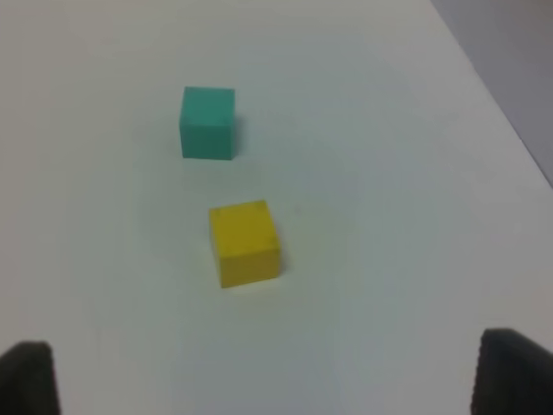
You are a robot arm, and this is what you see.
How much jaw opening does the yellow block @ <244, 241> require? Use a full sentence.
The yellow block @ <244, 241> has a width of 4.4 cm.
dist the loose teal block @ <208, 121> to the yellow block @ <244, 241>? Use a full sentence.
The loose teal block @ <208, 121> and the yellow block @ <244, 241> are 12.1 cm apart.
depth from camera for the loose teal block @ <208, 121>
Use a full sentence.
Seen from the camera, the loose teal block @ <208, 121> lies at a depth of 47.1 cm.
